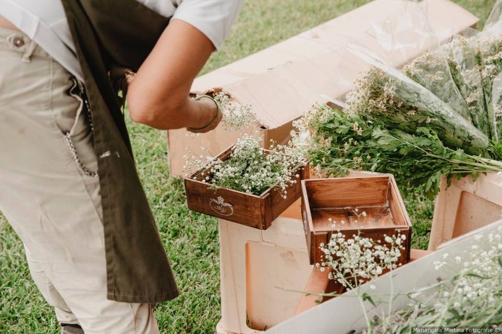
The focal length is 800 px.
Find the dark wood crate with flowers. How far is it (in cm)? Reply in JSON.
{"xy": [247, 183], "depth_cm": 179.4}
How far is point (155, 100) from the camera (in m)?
1.47
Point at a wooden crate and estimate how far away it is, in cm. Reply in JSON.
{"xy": [241, 199], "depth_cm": 177.2}
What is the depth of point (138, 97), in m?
1.48
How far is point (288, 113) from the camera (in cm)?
239.7
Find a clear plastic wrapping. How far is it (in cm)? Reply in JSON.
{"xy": [409, 105], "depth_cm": 187.5}
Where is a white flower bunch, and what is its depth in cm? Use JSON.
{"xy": [250, 167], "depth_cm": 183.5}
